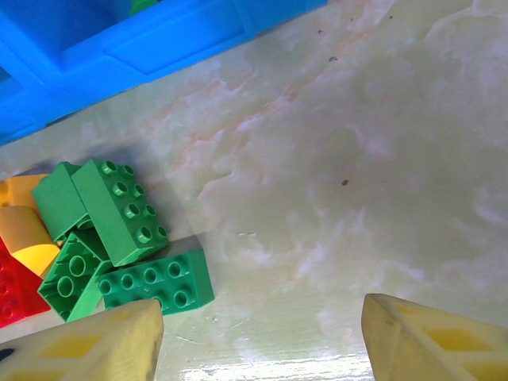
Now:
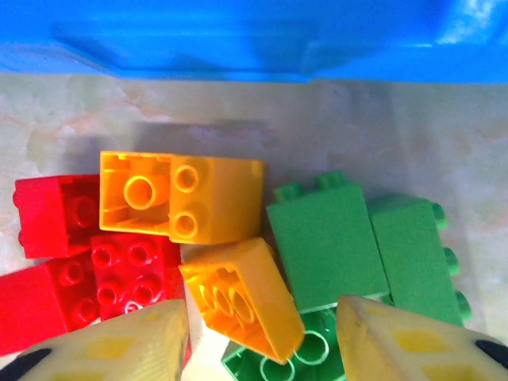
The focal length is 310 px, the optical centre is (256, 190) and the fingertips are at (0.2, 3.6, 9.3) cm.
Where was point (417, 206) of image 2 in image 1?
[88, 164]
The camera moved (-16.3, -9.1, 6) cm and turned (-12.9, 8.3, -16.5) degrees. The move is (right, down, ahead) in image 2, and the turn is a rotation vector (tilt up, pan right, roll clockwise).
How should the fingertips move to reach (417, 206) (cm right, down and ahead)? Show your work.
Match in image 1: (88, 164)
Lens distortion: small
With the camera's turn undone = (88, 164) rotated by (12.9, -8.3, 16.5) degrees = (39, 22)
Parallax in x = 39 - 417 = -378 px
Pixels from centre = 39 - 256 = -217 px
Depth = (focal length * move right - pixels from centre * move ahead) / parallax = (310 * (-16.3) - (-217) * 6) / (-378) = (-5053 - (-1302)) / (-378) = -3751 / (-378) = 9.9 cm
Right of the camera = (x - centre x) * depth / focal length = (417 - 256) * 9.9 / 310 = 5.1 cm
Down from the camera = (y - centre y) * depth / focal length = (206 - 190) * 9.9 / 310 = 0.5 cm
From the fingertips = (right, down, depth) - fingertips = (5.1, 0.5, 9.9) - (0.2, 3.6, 9.3) = (4.9, -3.1, 0.6) cm
Is that point where the fingertips would close? no
